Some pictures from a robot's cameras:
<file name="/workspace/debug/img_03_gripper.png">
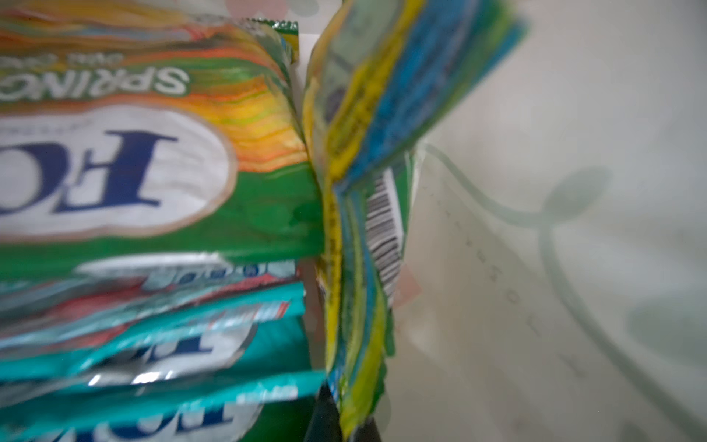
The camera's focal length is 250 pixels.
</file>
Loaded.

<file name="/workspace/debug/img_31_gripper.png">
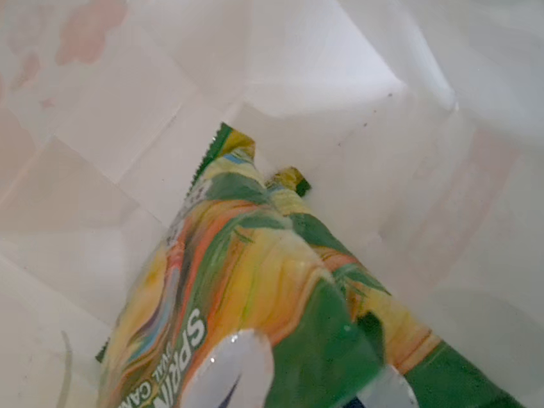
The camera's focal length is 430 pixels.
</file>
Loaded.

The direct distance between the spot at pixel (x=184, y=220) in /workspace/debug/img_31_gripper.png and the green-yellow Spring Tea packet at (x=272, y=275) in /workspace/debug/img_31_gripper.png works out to 2.2 inches.
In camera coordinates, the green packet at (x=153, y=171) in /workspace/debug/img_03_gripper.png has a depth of 2.7 inches.
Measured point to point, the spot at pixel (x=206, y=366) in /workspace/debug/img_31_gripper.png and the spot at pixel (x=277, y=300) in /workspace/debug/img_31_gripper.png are 0.8 inches apart.
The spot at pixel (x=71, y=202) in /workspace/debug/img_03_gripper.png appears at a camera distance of 2.5 inches.
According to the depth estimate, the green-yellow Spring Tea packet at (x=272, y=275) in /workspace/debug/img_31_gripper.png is 4.0 inches from the camera.
